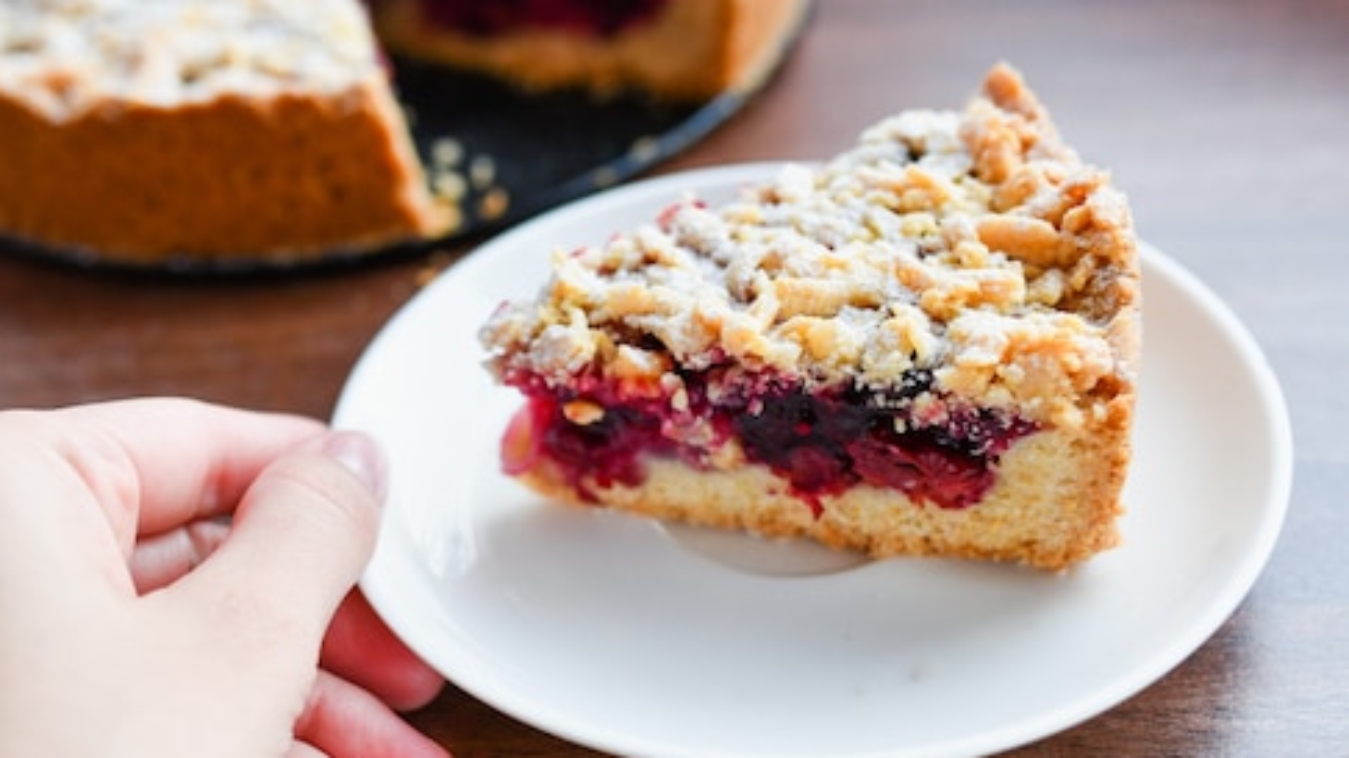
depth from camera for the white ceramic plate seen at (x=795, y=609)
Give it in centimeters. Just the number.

53

